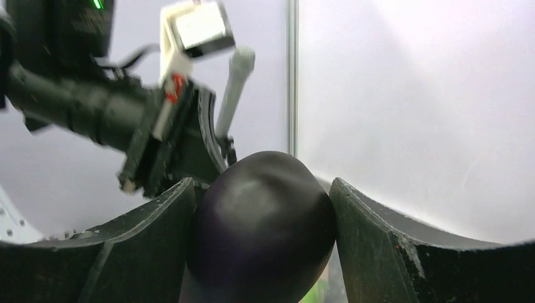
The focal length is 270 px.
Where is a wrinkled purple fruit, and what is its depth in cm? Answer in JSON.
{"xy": [262, 230], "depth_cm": 11.3}
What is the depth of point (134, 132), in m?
0.204
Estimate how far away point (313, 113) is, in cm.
94.5
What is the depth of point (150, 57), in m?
0.677
